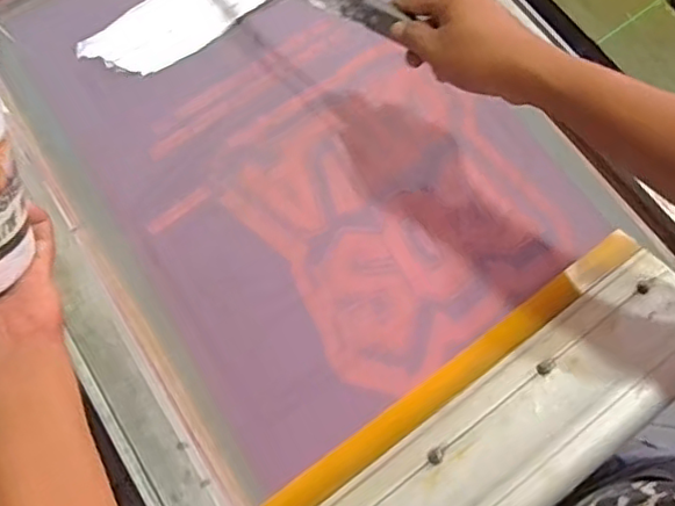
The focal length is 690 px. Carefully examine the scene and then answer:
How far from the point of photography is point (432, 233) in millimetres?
578

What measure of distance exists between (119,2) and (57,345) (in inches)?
15.39

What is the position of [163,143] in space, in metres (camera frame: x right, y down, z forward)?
(-0.150, -0.100, 0.627)

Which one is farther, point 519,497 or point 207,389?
point 207,389

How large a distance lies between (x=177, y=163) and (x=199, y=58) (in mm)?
108

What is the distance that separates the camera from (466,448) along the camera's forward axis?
49.3cm

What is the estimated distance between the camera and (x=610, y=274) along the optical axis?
526mm

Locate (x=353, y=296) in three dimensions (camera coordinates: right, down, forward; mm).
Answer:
(16, 33, 570)

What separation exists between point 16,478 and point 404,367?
268 mm

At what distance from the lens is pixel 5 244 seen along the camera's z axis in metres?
0.430

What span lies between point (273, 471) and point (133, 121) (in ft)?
1.063

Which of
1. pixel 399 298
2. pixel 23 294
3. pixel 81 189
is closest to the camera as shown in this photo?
pixel 23 294

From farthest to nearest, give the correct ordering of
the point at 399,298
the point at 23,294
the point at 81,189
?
the point at 81,189, the point at 399,298, the point at 23,294

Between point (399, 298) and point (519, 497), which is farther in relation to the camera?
point (399, 298)

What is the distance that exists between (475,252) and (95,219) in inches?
12.59

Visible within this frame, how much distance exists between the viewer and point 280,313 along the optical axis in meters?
0.574

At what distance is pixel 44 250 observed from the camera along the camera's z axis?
18.77 inches

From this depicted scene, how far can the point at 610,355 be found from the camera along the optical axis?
0.485m

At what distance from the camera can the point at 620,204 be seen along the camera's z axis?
1.832ft

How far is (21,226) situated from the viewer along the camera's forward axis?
0.439 m

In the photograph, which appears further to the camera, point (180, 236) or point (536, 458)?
point (180, 236)

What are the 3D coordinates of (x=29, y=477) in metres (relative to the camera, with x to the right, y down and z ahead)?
(-0.149, 0.108, 0.386)

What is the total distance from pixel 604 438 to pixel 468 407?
97 millimetres
